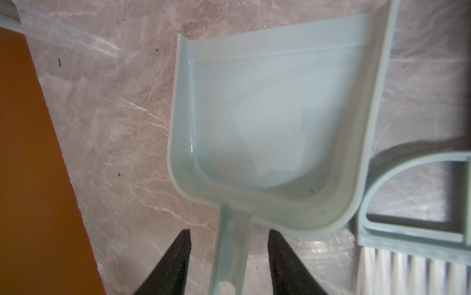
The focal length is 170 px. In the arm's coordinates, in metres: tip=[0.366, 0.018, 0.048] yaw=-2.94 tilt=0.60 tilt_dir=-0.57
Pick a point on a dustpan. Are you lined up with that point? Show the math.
Dustpan: pixel (267, 115)
Spot straight below the gripper: (249, 213)
Gap right in the image ≈ 0.014 m
Gap up in the image ≈ 0.069 m
Image right, in the arm's axes = (cos(yaw), sin(yaw)) = (cos(-2.94), sin(-2.94)) = (-0.980, -0.200)
Image up, in the arm's axes = (-sin(yaw), cos(yaw)) = (0.200, -0.980)
Move = gap right · image right + gap up · image up = 0.014 · (-0.980, -0.200) + 0.069 · (0.200, -0.980) = (0.000, -0.070) m
Goal = tip + move = (0.366, 0.018) + (0.000, -0.070) = (0.366, -0.052) m
Length of the move = √(0.000² + (-0.070)²) = 0.070 m
Lined up (within 0.02 m)? 0.070 ≥ 0.02, so no
